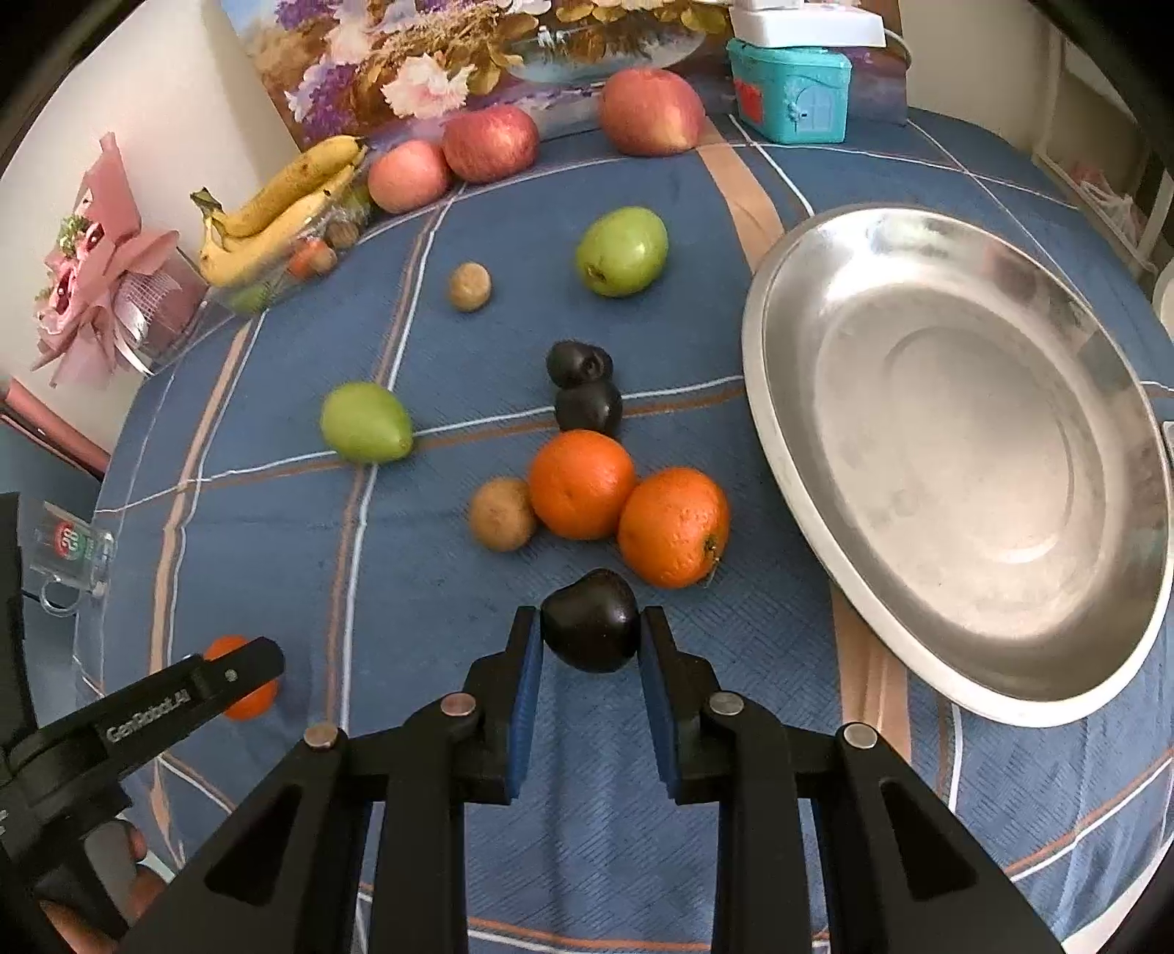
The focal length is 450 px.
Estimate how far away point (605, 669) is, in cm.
11.5
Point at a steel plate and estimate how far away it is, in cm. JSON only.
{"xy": [960, 435], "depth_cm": 13.2}
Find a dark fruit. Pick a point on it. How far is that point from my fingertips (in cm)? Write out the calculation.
Where the fingertips would meet: at (588, 629), depth ≈ 12.9 cm
Dark fruit: at (588, 617), depth ≈ 11.2 cm
Ahead = object depth - fingertip depth = 11.2 - 12.9 = -1.7 cm
Right of the fingertips ≈ 0.0 cm
Down from the fingertips ≈ -0.8 cm
Straight-line distance = √(ahead² + right² + down²) = √((-1.7)² + 0.0² + (-0.8)²) = 1.9 cm
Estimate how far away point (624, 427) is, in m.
0.169
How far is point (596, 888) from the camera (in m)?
0.109
